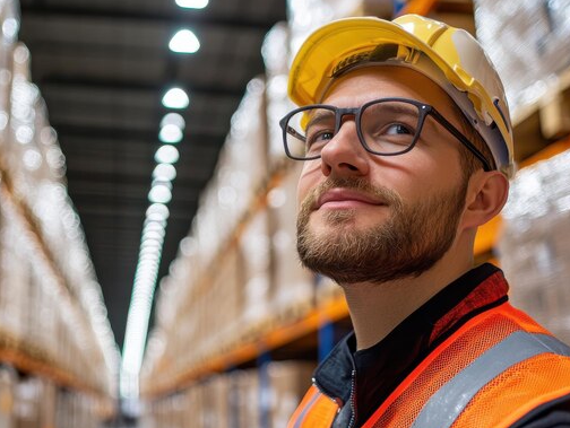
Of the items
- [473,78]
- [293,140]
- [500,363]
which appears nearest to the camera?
[500,363]

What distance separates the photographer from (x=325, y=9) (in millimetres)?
3695

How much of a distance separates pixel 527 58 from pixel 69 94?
10.0m

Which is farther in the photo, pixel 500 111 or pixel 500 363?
pixel 500 111

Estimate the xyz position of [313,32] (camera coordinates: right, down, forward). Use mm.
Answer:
(67, -424, 1651)

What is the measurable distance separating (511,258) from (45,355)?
23.7ft

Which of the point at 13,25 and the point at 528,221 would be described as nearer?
the point at 528,221

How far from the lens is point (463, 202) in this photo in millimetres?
1410

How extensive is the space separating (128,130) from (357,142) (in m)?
11.7

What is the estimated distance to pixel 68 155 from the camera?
1400cm

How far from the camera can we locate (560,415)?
94 centimetres

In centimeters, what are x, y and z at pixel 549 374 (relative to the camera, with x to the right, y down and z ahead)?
(39, 24, 104)

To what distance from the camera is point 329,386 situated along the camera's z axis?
1.51 meters

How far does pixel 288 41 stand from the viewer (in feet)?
15.6

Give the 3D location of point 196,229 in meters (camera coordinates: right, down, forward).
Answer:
(-1.42, 0.25, 11.30)

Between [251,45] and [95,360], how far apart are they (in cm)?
1740

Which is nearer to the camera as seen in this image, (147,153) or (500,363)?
(500,363)

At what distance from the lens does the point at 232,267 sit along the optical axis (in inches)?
278

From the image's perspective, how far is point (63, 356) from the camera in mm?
11243

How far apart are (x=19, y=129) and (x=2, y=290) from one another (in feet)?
4.41

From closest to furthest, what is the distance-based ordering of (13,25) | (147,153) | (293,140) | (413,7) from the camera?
(413,7) < (293,140) < (13,25) < (147,153)

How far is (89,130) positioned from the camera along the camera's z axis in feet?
41.5

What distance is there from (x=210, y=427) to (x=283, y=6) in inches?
203
